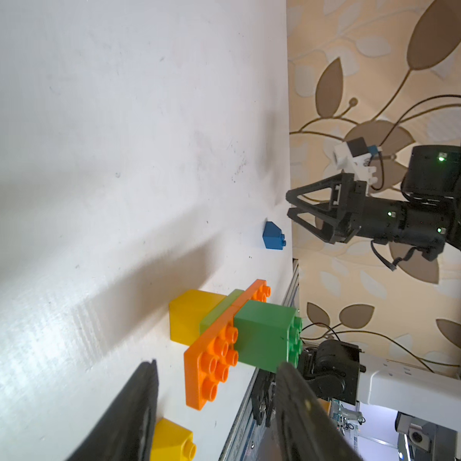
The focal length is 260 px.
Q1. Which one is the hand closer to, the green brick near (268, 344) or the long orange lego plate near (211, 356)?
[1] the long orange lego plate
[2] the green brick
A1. [1]

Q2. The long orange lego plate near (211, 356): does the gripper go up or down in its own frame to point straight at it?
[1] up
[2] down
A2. [2]

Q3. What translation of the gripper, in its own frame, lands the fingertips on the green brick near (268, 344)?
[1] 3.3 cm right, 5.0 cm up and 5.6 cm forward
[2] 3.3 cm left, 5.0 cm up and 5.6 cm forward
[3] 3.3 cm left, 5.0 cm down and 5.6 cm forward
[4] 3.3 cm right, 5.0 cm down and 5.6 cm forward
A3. [4]

